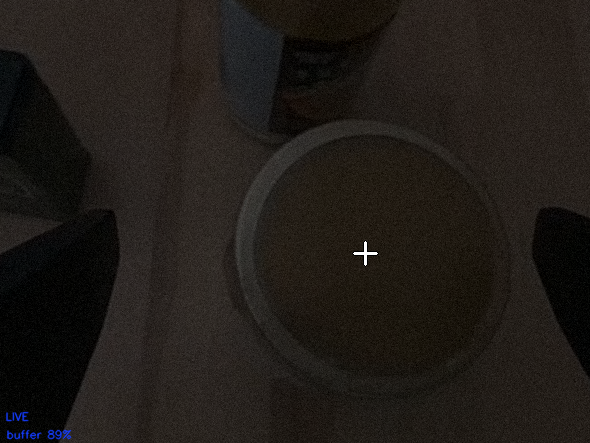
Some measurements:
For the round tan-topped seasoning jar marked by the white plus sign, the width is six centimetres.
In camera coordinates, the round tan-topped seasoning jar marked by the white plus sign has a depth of twelve centimetres.
